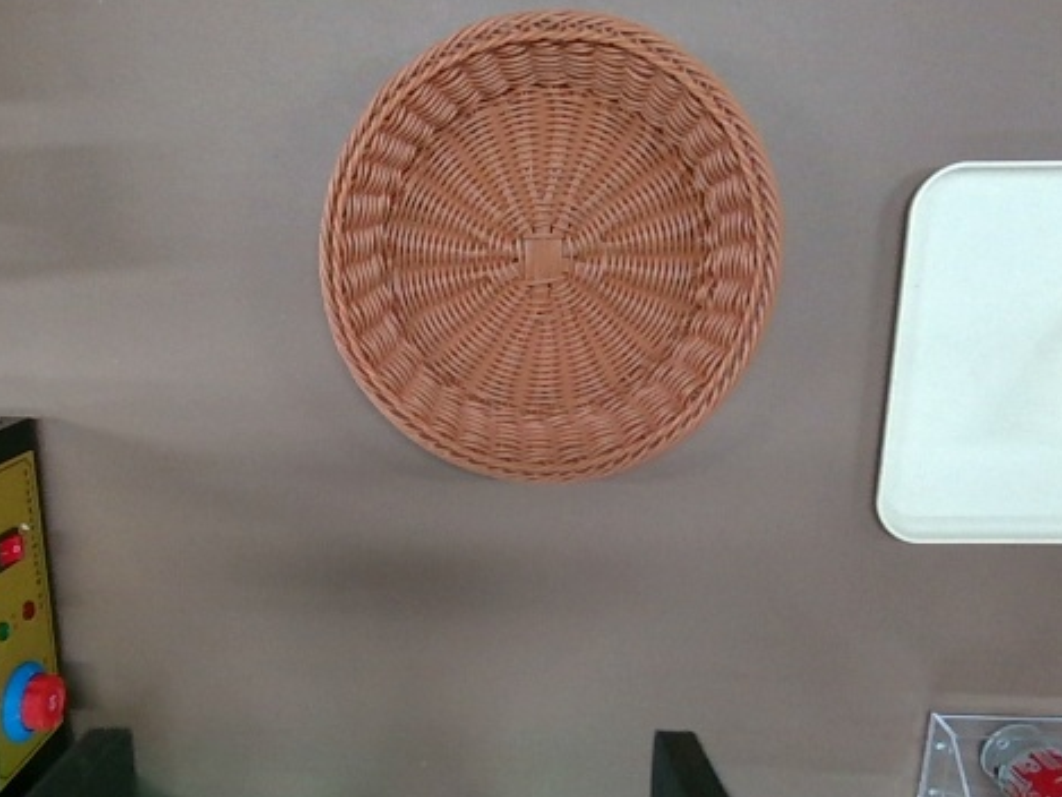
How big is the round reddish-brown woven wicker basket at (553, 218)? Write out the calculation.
Actual span ≈ 28.8 cm
Opposite edges: (551, 12), (551, 478)
Apparent span = 478 - 12 = 466 px
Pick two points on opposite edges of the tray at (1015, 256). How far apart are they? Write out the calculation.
Actual span ≈ 26.7 cm
Opposite edges: (1030, 164), (1030, 542)
Apparent span = 542 - 164 = 378 px
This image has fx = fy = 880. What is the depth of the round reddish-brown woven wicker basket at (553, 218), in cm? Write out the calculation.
Depth = focal length * actual span / apparent span = 880 * 28.8 / 466 = 54.4 cm
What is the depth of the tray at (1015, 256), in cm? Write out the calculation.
Depth = focal length * actual span / apparent span = 880 * 26.7 / 378 = 62.2 cm
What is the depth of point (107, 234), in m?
0.62
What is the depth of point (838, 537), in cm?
65.1
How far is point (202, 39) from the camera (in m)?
0.59
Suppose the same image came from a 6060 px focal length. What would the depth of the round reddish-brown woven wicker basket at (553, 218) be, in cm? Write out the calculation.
Depth = focal length * actual span / apparent span = 6060 * 28.8 / 466 = 374.5 cm
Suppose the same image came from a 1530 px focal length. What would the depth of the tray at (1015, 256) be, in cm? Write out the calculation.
Depth = focal length * actual span / apparent span = 1530 * 26.7 / 378 = 108.1 cm
